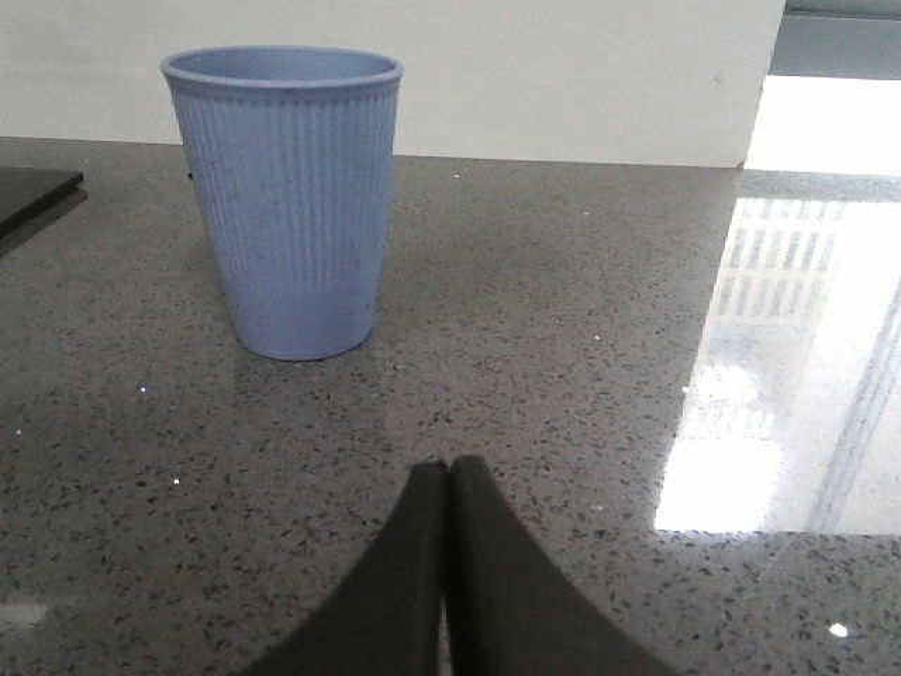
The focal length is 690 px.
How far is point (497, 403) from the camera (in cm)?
25.2
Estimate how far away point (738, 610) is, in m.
0.18
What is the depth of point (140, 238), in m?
0.38
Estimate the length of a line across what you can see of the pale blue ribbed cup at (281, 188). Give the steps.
Actual size ~ 12.2 cm
Opposite edges: (281, 47), (281, 358)
Apparent size = 358 - 47 = 311 px
